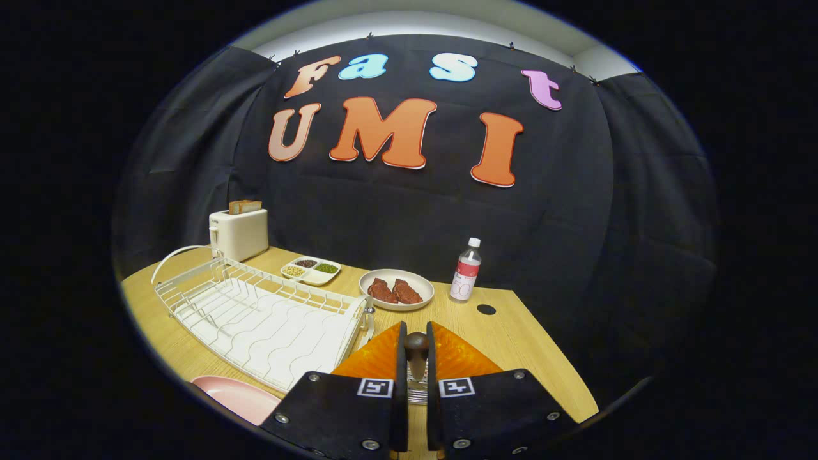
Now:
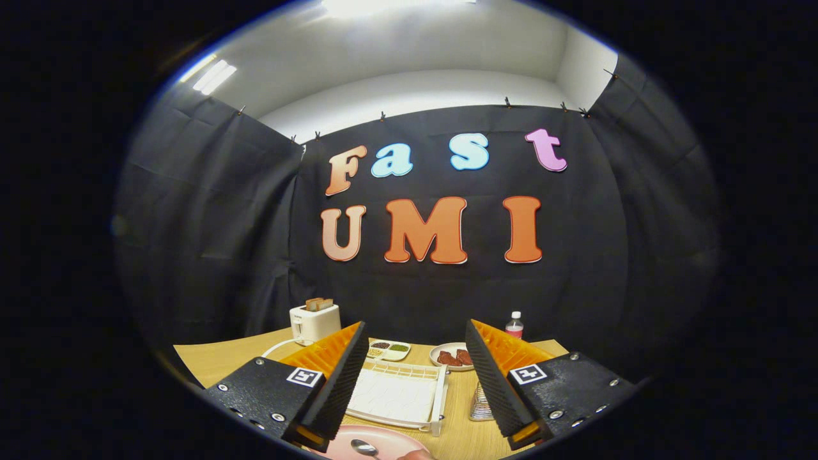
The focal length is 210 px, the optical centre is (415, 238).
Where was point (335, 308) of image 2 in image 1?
[262, 212]
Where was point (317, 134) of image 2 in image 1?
[296, 52]
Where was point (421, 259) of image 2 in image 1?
[370, 158]
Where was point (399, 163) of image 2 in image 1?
[371, 68]
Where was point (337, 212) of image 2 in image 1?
[291, 112]
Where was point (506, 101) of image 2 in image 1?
[510, 44]
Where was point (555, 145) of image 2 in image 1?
[552, 89]
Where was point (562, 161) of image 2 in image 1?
[557, 103]
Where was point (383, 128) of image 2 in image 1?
[365, 44]
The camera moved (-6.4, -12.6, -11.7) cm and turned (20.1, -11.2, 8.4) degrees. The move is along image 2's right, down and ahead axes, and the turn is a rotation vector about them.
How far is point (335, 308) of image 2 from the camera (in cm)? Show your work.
Match in image 1: (262, 212)
Lens distortion: too large to triangulate
Depth by eye ≈ 70.6 cm
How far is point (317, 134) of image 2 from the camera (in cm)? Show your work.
Match in image 1: (296, 52)
Lens distortion: too large to triangulate
Depth by eye ≈ 127.1 cm
